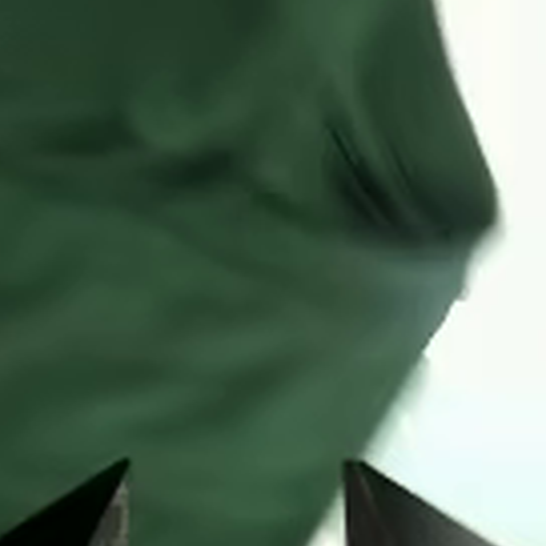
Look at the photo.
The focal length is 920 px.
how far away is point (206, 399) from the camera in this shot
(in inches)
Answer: Looks like 11.1 inches.
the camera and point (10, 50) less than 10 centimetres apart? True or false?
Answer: False.
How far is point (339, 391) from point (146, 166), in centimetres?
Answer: Roughly 9.7 centimetres.
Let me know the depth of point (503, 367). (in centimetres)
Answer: Roughly 30.1 centimetres from the viewpoint.
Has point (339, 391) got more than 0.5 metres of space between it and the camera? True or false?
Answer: False.
